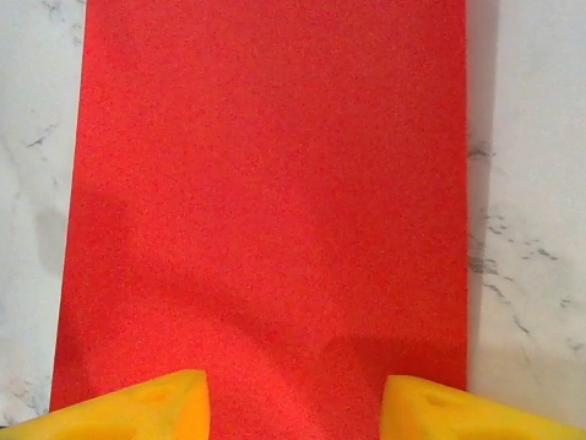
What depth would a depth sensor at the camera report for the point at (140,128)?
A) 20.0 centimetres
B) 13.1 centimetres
B
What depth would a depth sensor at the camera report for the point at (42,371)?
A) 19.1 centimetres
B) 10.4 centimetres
A
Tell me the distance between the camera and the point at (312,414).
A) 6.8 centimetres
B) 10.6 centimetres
B
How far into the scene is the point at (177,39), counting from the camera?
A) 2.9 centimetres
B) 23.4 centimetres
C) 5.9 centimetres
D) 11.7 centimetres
D
